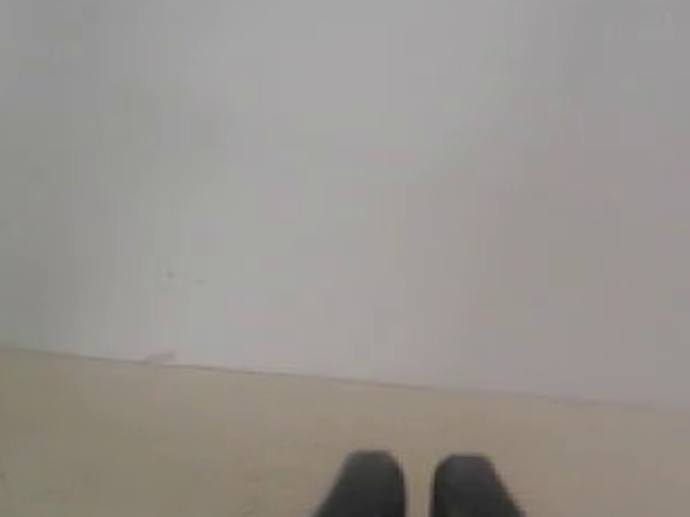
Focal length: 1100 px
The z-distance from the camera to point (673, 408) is 38.8 in.
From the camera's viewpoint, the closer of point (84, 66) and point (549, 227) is point (84, 66).
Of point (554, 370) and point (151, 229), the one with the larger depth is point (554, 370).
